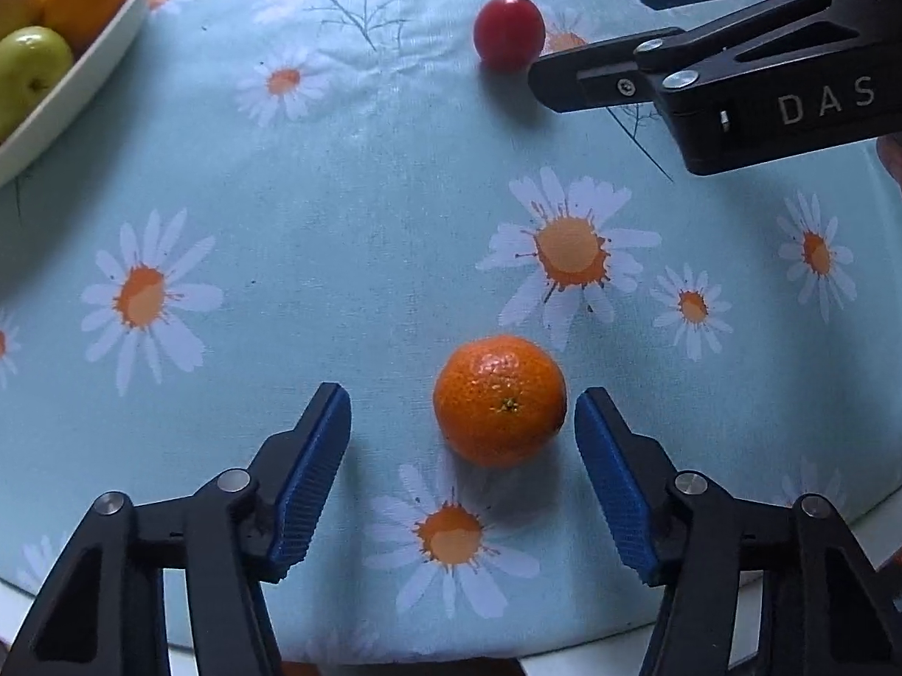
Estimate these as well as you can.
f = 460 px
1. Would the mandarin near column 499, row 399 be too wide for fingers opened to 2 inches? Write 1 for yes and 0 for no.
0
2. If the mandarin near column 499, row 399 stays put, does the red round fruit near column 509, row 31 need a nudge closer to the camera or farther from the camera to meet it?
closer
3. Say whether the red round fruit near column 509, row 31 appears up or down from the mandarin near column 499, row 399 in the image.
up
